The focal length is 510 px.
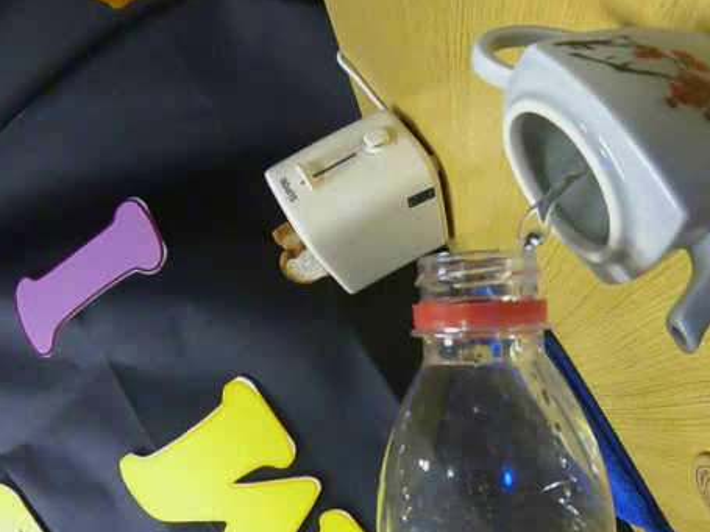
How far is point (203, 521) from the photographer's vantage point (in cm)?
63.6

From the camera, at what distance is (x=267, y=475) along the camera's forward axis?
625mm

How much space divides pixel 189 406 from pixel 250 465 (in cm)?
13.2

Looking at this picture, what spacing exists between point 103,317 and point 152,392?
0.163 metres

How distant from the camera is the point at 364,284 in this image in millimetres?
605

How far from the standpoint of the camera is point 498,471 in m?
0.082

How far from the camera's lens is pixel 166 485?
2.148 feet

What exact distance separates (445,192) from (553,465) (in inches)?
18.19

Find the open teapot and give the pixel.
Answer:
[645,156]

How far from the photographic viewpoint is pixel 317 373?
64.1 centimetres

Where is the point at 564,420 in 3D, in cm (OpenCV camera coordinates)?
(4.1, 3.4, 8.7)

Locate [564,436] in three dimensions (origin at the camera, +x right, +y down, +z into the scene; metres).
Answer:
(0.040, 0.037, 0.085)

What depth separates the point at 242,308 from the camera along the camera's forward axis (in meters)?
0.686

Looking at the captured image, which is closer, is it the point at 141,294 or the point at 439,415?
the point at 439,415

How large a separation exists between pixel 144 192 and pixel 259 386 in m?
0.403

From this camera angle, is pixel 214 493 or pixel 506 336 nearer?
pixel 506 336

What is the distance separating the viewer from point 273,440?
0.630m

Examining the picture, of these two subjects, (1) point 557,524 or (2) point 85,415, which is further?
(2) point 85,415
